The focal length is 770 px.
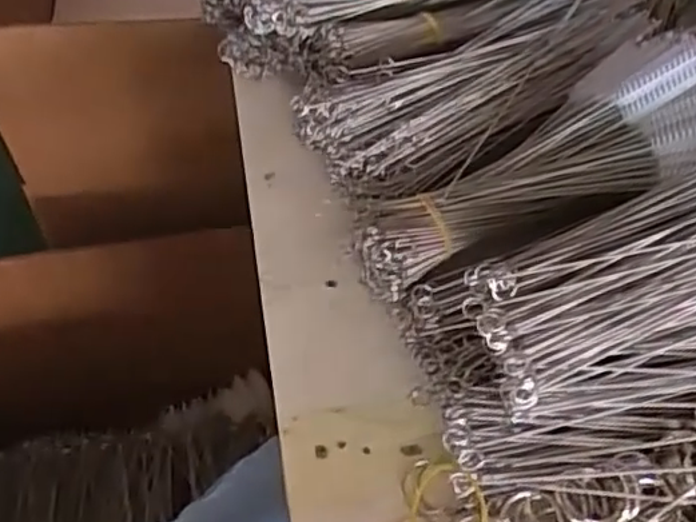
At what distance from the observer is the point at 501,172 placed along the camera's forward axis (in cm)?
39.0

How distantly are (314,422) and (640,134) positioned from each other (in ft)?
0.682

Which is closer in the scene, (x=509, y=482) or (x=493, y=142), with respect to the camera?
(x=509, y=482)

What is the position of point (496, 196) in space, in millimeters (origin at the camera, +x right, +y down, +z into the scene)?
(74, -32, 382)

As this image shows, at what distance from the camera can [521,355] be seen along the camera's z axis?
328 millimetres

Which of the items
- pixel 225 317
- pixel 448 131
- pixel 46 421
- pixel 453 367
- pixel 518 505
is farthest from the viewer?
pixel 46 421

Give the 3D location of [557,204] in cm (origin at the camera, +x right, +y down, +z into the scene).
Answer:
(10.4, -2.8, 38.2)

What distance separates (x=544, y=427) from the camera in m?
0.335

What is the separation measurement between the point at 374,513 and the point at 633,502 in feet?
0.354

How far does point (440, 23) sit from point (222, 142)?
37.0 cm

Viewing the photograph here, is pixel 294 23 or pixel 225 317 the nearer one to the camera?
pixel 294 23

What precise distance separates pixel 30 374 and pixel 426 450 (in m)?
0.704

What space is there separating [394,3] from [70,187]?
1.675 ft

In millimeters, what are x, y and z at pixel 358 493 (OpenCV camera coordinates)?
(5, 103, 349)

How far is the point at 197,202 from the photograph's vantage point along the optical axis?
2.795 ft

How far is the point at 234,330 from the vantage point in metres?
0.903

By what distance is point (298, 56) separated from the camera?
45.2cm

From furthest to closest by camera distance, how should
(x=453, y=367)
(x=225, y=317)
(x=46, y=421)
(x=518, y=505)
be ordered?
(x=46, y=421) → (x=225, y=317) → (x=453, y=367) → (x=518, y=505)

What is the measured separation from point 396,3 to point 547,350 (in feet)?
0.777

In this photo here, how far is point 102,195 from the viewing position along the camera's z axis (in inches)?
33.51

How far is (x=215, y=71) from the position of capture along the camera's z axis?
698 millimetres

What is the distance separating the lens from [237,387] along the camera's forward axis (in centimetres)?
97.4
